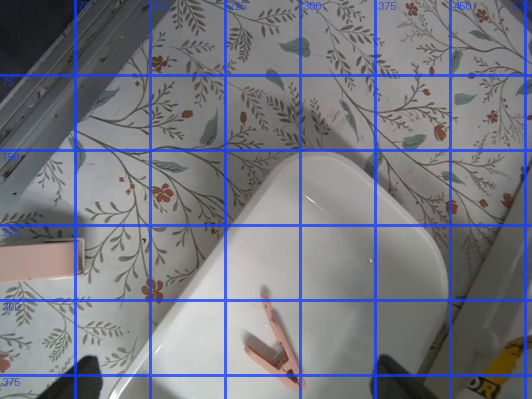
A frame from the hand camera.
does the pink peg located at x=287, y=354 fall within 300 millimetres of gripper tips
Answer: yes
